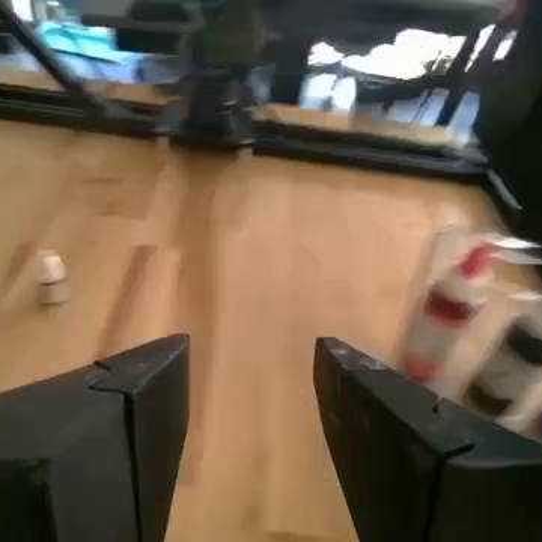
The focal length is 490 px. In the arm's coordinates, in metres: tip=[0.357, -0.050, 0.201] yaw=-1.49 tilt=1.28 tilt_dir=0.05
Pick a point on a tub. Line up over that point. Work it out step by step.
Tub: pixel (536, 347)
Going straight down, the gripper lands: below the image
Error right in the image ≈ 0.219 m
Error up in the image ≈ 0.151 m
Image right, in the arm's axes = (cos(yaw), sin(yaw)) = (cos(-1.49), sin(-1.49)) = (0.081, -0.997)
Image up, in the arm's axes = (-sin(yaw), cos(yaw)) = (0.997, 0.081)
Move = error right × image right + error up × image up = 0.219 × (0.081, -0.997) + 0.151 × (0.997, 0.081) = (0.168, -0.206) m
New position = tip + move = (0.357, -0.050) + (0.168, -0.206) = (0.525, -0.256) m
Length of the move = √(0.168² + (-0.206)²) = 0.266 m
Lined up to begin with (within 0.02 m)? 0.266 ≥ 0.02, so no
